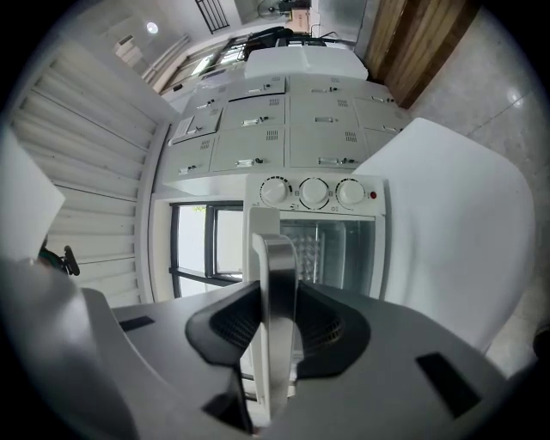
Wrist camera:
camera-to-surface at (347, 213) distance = 196 millimeters
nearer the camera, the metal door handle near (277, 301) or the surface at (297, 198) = the metal door handle near (277, 301)
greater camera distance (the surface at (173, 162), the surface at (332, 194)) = the surface at (173, 162)
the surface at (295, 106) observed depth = 649 millimeters
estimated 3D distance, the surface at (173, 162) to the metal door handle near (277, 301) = 1103 millimeters
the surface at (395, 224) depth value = 182 millimeters
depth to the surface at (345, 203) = 192 millimeters
